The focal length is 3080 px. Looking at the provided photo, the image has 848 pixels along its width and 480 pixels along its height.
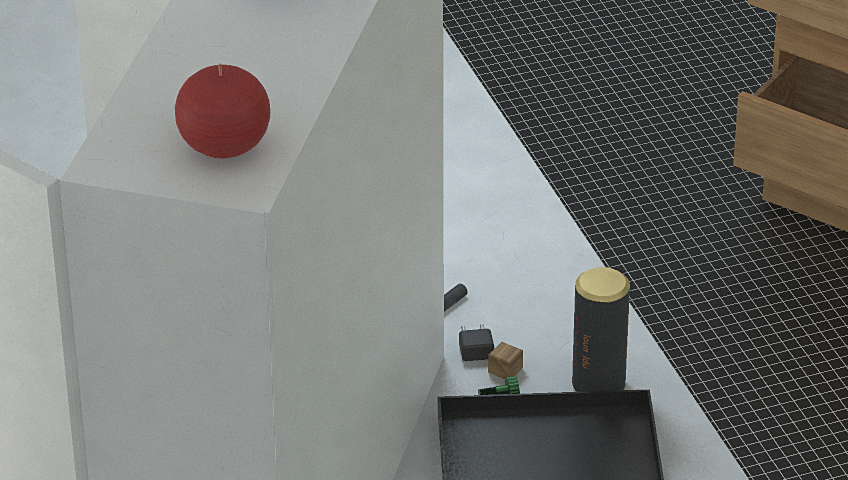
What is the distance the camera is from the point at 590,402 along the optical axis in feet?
9.970

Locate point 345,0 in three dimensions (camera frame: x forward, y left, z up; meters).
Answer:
(2.600, 0.066, 0.202)

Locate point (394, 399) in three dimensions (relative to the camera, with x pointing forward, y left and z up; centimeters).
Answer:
(291.4, 2.8, -15.1)

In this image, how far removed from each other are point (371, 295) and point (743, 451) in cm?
171.5

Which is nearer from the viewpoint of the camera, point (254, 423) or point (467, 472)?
point (254, 423)

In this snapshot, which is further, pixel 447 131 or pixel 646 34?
pixel 646 34

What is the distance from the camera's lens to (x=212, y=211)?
237.9 cm

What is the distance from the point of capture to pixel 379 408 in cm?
285.7

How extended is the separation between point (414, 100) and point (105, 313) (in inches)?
17.58

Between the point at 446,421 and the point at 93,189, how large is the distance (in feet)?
2.367

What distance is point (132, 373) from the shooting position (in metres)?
2.506

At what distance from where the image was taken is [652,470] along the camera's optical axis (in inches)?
116.85

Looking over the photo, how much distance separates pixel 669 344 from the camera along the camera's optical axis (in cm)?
456.1

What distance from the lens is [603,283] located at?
2.986m

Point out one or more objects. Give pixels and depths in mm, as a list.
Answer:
- charger [475,343]: 3092 mm
- bolt [502,389]: 3044 mm

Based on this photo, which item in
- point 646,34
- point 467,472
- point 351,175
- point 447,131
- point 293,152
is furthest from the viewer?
point 646,34

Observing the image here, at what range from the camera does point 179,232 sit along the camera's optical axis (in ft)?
7.876

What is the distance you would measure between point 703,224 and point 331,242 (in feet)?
7.453
